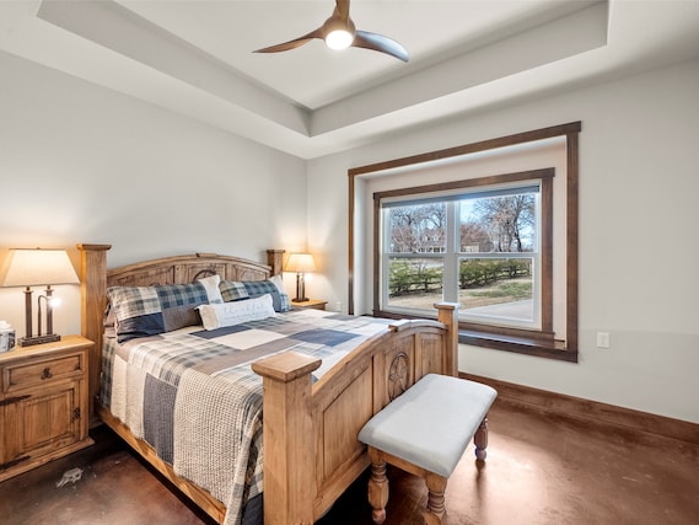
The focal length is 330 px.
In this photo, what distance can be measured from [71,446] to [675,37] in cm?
461

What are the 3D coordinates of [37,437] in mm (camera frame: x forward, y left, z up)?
(1909, 1920, -1071)

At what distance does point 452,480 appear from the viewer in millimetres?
1917

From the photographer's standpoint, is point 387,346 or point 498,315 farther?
point 498,315

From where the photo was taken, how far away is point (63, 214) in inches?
91.3

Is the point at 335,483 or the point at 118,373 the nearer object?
the point at 335,483

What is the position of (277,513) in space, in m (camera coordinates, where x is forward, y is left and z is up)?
(1.17, 0.27, -0.90)

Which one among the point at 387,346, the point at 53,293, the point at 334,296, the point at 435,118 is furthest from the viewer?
the point at 334,296

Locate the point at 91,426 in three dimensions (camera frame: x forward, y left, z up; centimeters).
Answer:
(234, 193, -122)

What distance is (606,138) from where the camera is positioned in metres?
2.63

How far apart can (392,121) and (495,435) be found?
113 inches

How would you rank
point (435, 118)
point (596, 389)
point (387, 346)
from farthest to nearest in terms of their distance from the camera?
point (435, 118), point (596, 389), point (387, 346)

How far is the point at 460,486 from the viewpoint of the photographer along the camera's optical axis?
187 cm

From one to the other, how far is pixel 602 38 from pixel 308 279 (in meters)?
3.59

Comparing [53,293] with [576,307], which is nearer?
[53,293]

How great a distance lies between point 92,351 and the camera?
2.34m

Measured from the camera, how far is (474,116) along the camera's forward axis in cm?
318

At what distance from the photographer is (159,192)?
289 cm

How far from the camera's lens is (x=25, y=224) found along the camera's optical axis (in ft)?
7.01

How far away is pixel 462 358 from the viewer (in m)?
3.32

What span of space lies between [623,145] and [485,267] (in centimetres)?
146

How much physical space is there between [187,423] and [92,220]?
1.93 m

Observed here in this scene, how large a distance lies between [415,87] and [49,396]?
3.55 m
